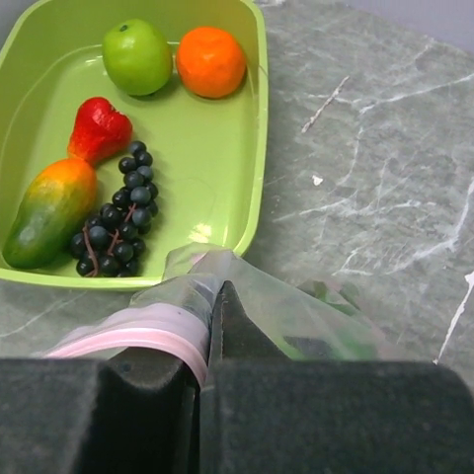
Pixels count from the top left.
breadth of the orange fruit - 7.8cm.
